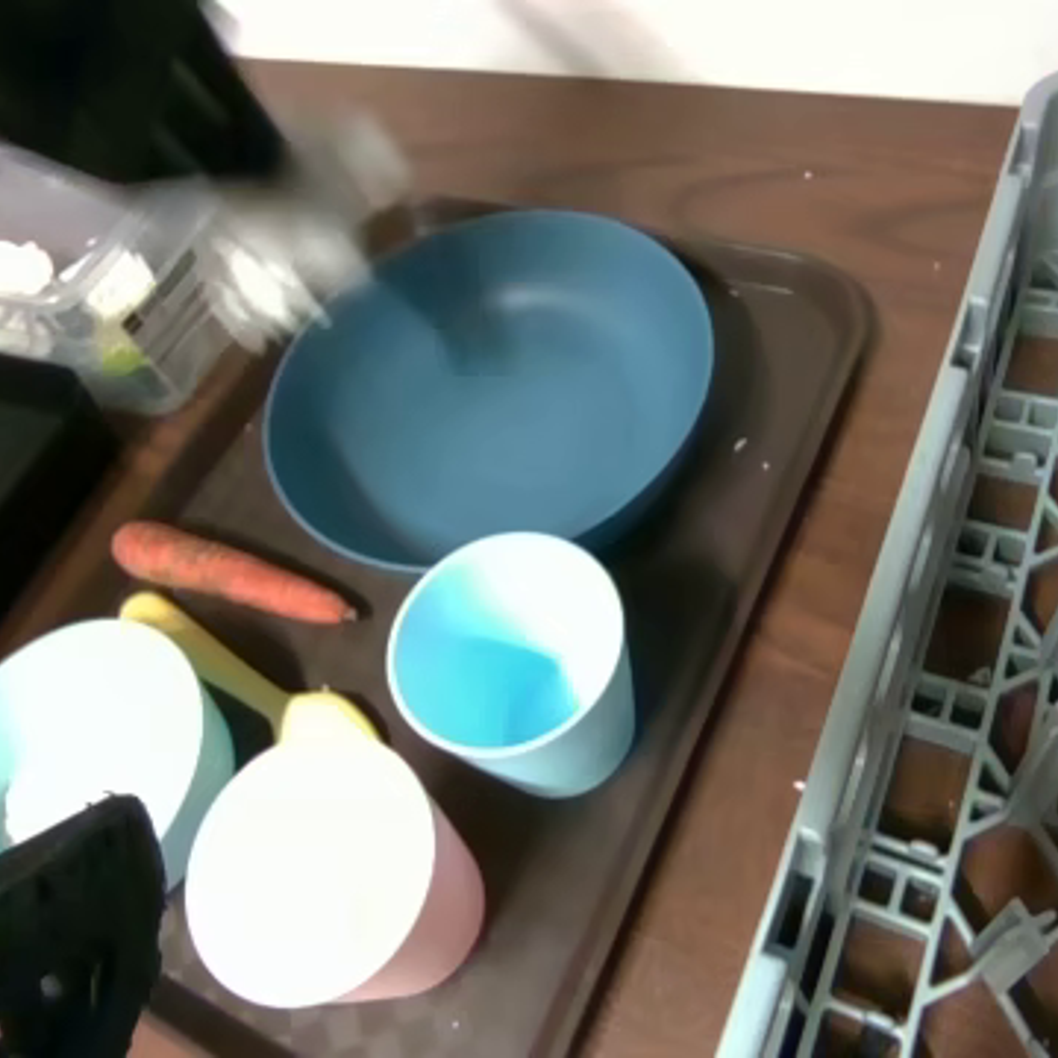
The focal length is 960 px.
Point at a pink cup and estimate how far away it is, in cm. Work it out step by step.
Position in the image: (336, 880)
Endpoints: (319, 737), (344, 1000)
Size in the image = sqrt((344 - 319)^2 + (1000 - 737)^2) = 264 px
Real size: about 7.5 cm
Depth = focal length * real size / size in the image = 960 * 7.5 / 264 = 27.3 cm
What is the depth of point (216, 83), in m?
0.308
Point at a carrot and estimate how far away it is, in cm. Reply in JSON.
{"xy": [166, 556], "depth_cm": 42.9}
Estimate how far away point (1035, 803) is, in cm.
29.5
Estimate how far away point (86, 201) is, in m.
0.581
